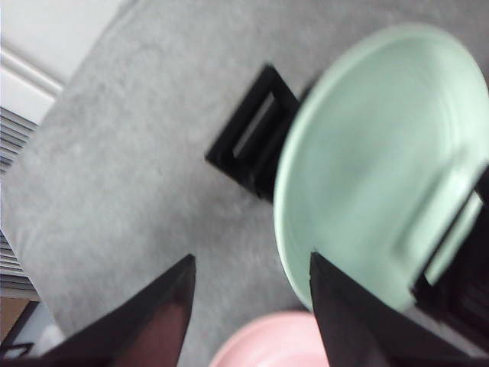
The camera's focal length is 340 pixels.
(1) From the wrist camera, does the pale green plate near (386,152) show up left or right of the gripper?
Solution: right
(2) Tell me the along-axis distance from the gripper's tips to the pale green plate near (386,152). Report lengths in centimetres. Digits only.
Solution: 13.1
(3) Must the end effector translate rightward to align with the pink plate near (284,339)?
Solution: Yep
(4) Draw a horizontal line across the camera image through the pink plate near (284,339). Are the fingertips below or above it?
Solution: Above
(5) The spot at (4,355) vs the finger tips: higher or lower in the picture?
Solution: Lower
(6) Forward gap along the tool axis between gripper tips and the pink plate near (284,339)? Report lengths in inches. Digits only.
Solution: 5.6
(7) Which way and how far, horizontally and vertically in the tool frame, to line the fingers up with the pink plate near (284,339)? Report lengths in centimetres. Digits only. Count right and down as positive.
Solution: [3.1, 18.0]
